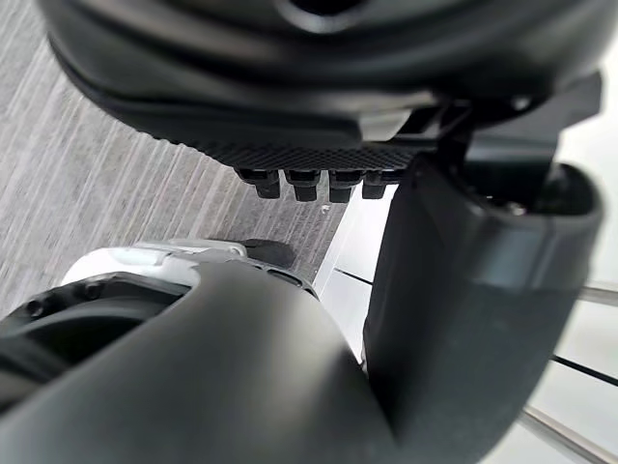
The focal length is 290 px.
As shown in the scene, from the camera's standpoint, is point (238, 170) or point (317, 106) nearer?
point (317, 106)

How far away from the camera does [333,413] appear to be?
0.06 metres

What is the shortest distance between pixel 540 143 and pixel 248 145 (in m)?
0.06

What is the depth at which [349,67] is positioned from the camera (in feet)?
0.15

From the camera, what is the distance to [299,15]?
0.134 ft

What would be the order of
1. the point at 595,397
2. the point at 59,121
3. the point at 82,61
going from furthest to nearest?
1. the point at 59,121
2. the point at 595,397
3. the point at 82,61

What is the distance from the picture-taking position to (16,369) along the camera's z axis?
73 millimetres

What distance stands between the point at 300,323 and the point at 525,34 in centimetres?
7.8

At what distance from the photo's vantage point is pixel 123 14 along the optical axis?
4.1 centimetres

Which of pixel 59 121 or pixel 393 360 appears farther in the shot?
pixel 59 121

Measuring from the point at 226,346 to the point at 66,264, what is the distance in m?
0.64

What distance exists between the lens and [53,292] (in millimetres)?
130

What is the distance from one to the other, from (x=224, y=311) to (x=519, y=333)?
0.07m

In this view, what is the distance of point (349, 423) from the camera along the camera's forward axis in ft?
0.20

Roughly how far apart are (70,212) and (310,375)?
2.149 ft

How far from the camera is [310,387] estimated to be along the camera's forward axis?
0.07 metres

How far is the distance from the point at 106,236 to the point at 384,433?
0.64m

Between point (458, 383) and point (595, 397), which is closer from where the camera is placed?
point (458, 383)

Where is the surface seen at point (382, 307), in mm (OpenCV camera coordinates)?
(14, 15, 67)

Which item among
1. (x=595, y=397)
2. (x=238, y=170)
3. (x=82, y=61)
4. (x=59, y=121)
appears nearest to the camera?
(x=82, y=61)

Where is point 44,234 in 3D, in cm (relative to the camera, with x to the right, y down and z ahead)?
(-50.4, -2.1, 51.8)

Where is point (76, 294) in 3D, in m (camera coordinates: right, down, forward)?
(-0.110, 0.022, 0.129)

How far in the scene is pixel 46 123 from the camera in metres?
0.51
